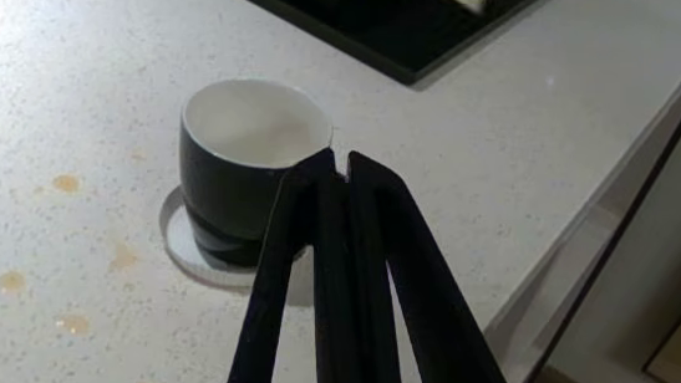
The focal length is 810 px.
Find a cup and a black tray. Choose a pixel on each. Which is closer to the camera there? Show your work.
Cup: pixel (255, 127), depth ≈ 49.1 cm
Black tray: pixel (427, 30), depth ≈ 78.4 cm
Depths: 49.1 < 78.4
Closer to the camera: cup
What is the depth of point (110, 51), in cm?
70.4
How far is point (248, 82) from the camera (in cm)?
52.2
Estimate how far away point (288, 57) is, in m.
0.734
